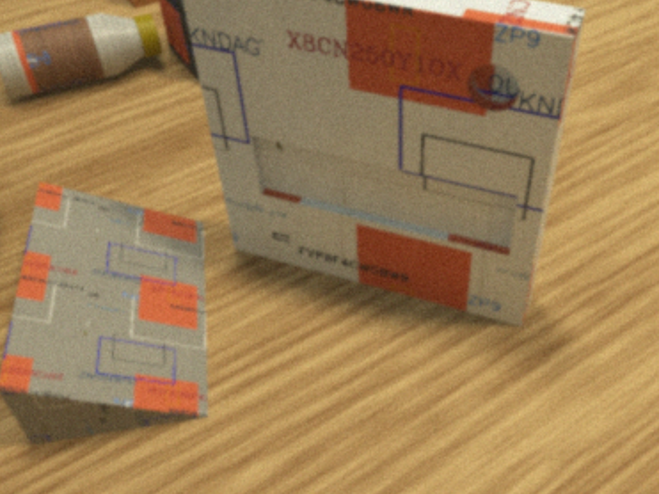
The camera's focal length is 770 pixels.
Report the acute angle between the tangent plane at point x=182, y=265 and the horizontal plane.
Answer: 29 degrees
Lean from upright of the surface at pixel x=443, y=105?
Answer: 0 degrees
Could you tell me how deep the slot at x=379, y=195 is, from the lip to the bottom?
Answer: 0.6 cm
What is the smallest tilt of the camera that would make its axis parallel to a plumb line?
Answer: 46 degrees
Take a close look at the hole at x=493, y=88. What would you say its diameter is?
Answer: 2.2 cm
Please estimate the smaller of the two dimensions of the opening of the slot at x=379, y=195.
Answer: 3.8 cm
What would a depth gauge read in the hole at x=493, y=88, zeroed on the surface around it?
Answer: 0.8 cm
